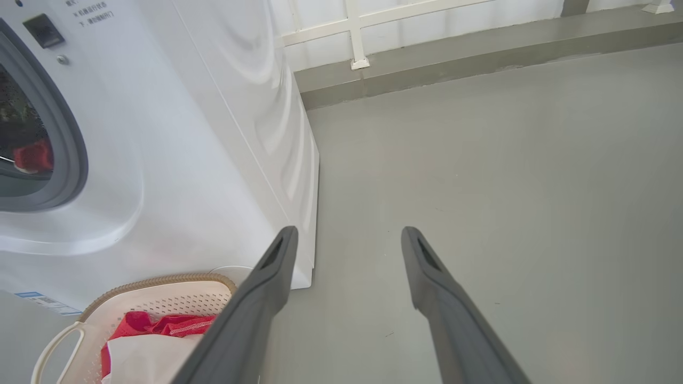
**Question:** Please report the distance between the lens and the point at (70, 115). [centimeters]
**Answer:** That's 25.7cm.

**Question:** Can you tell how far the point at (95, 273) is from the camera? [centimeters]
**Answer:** The depth is 43.8cm.

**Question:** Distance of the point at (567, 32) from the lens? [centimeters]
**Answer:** Around 91.9cm.

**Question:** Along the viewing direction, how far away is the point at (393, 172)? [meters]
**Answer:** Its depth is about 0.720m.

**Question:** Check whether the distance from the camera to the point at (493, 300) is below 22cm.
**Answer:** no

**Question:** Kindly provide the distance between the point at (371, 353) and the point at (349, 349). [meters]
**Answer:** The distance is about 0.037m.

